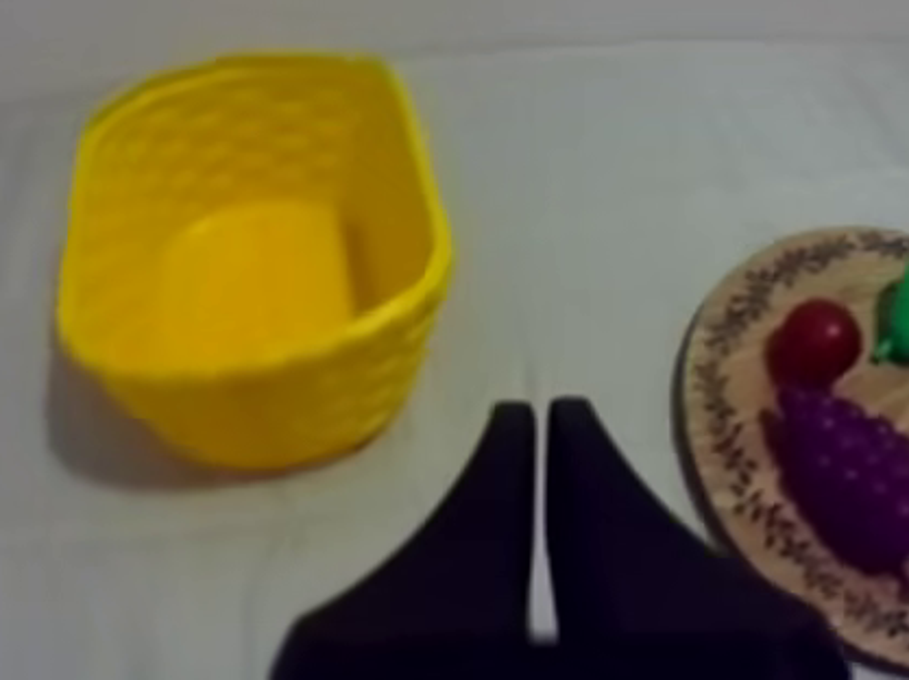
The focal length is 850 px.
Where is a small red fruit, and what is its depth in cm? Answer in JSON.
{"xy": [811, 351], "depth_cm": 47.3}
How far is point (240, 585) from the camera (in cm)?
37.9
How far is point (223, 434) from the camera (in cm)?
38.2
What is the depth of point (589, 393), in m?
0.484
